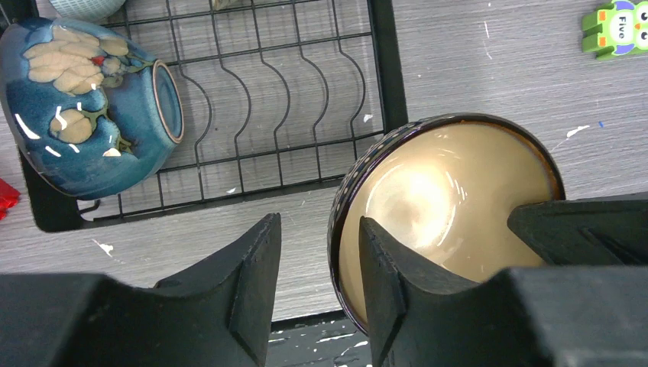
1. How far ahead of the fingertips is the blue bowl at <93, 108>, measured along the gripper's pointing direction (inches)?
2.8 in
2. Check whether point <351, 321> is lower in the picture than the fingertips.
yes
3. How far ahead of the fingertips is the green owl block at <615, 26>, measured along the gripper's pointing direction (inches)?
9.9 in
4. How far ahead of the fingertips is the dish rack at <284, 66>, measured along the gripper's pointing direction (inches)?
8.1 in
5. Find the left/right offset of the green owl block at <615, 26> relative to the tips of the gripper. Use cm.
right 29.6 cm
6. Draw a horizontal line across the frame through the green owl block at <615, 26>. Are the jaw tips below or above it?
below
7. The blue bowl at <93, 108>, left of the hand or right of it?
left
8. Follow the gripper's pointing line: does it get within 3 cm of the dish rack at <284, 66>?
no
